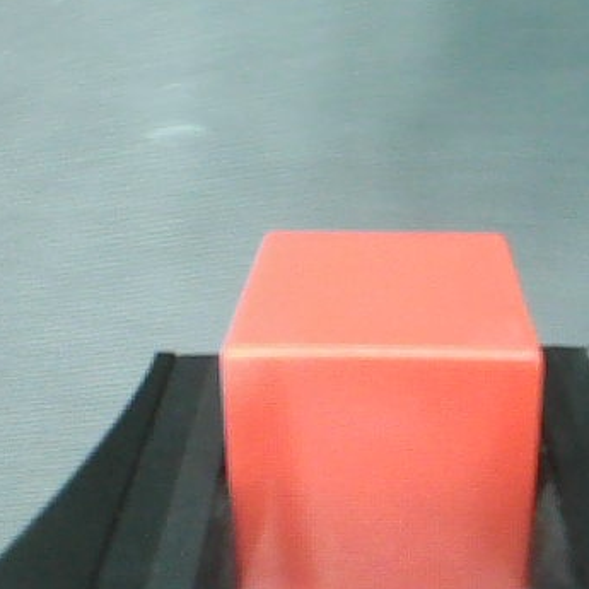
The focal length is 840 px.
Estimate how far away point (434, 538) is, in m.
0.10
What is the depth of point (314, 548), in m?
0.10
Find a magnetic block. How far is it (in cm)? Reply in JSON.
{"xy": [381, 359], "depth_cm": 9.3}
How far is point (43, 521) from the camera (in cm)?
8.2
